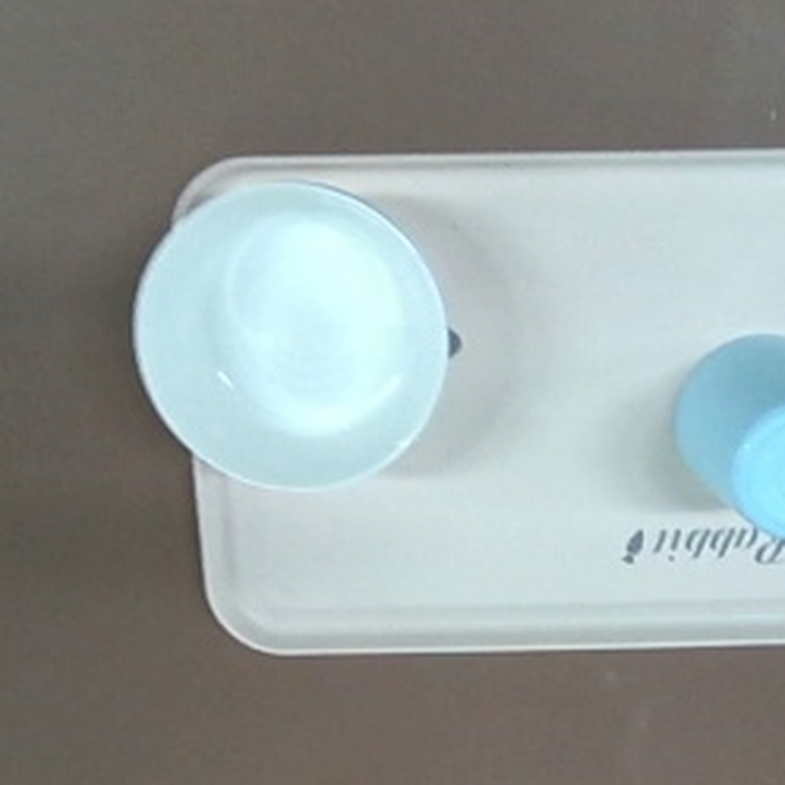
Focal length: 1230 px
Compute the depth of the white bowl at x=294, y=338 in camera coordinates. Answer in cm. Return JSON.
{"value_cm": 50.5}

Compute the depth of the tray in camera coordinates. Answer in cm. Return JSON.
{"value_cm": 55.0}

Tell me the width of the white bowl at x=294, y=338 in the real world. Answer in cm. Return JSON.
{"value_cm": 12.1}

